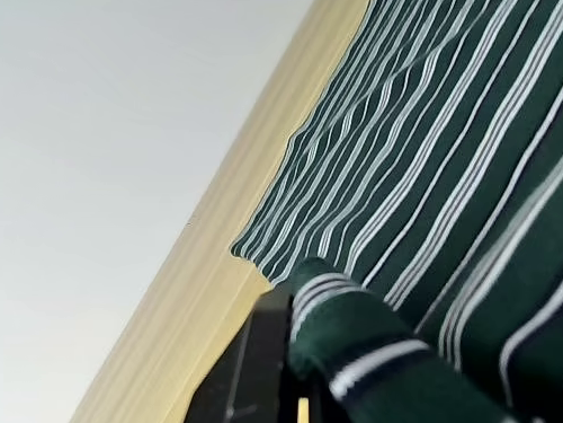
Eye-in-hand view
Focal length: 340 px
pixel x=208, y=82 depth estimate:
616 millimeters
viewer distance to pixel x=511, y=248:
101 millimeters
farther from camera (pixel x=82, y=264 vs pixel x=372, y=340):
pixel x=82, y=264
deeper object, pixel x=332, y=340 vs pixel x=5, y=8:
pixel x=5, y=8
